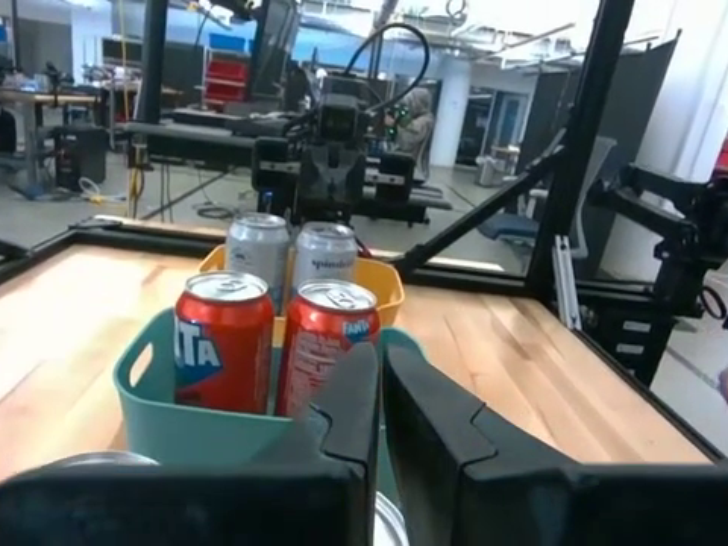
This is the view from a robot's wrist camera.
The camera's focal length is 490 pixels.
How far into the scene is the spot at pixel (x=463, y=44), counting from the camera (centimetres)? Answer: Roughly 429.2 centimetres from the viewpoint.
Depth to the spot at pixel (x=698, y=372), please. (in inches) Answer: Looks like 111.9 inches.
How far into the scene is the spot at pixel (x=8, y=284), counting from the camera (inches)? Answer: 21.6 inches, roughly.
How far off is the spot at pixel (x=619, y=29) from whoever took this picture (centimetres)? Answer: The depth is 70.0 centimetres.
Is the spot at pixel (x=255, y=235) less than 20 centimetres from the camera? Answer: Nope.
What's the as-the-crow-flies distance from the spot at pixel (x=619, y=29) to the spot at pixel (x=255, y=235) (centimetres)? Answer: Close to 59.3 centimetres.
